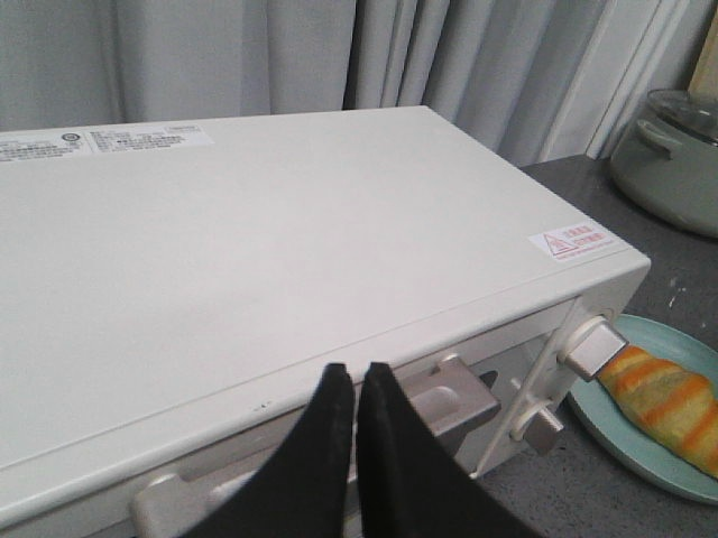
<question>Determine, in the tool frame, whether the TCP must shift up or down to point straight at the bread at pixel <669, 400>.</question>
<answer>down</answer>
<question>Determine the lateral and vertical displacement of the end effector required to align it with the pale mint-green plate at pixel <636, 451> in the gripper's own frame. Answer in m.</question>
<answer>right by 0.222 m / down by 0.233 m</answer>
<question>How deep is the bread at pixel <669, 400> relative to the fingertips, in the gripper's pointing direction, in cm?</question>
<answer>27.4 cm</answer>
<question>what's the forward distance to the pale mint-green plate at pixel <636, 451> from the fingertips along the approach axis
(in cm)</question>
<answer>25.5 cm</answer>
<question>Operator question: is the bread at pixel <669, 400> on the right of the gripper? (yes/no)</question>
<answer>yes</answer>
